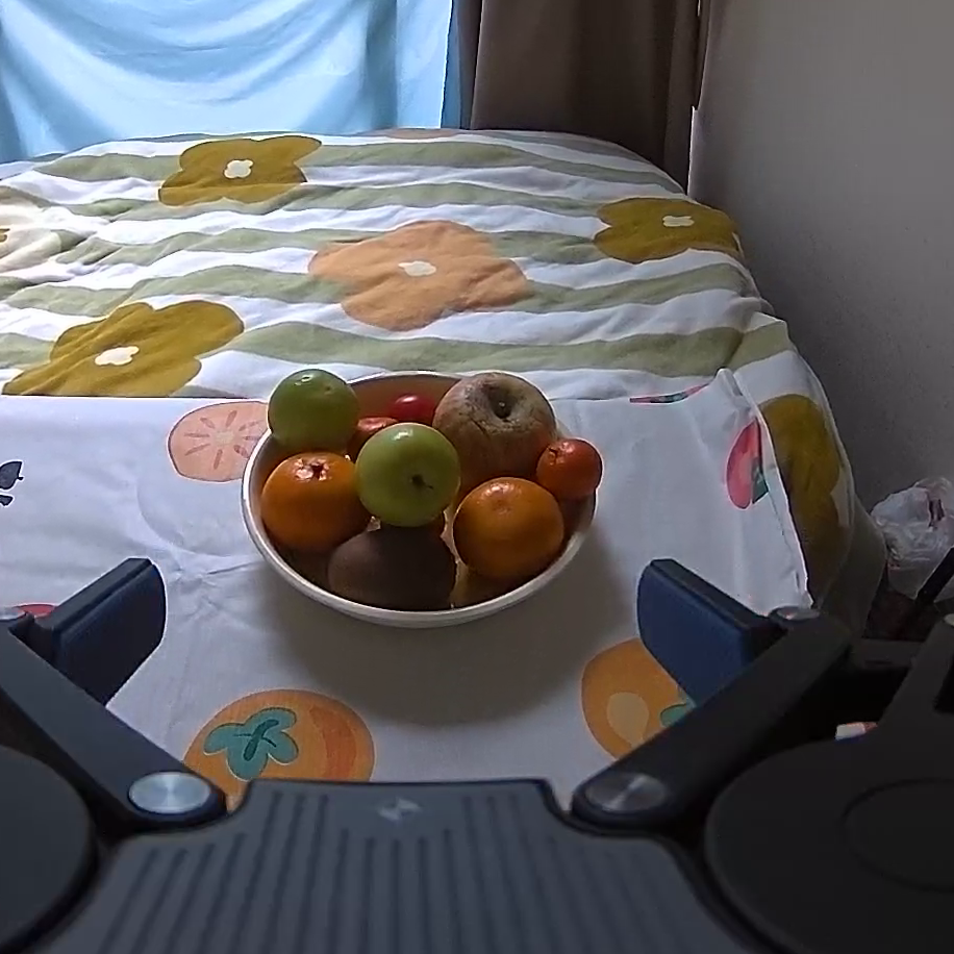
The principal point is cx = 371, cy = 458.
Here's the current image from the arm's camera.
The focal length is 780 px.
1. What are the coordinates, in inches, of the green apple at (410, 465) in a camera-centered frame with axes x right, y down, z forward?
0.3, 1.6, 14.9
